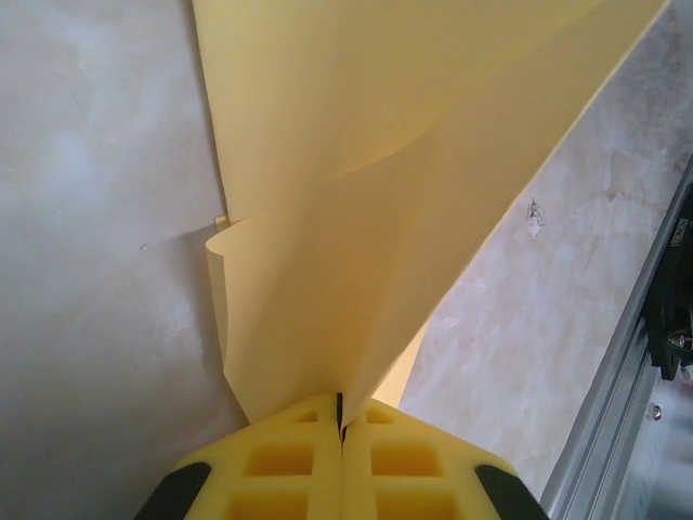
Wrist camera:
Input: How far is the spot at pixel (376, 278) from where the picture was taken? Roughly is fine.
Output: ~8 centimeters
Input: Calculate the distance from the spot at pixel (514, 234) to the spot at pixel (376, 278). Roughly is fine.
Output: ~9 centimeters
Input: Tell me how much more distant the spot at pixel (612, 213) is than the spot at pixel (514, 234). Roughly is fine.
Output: ~8 centimeters
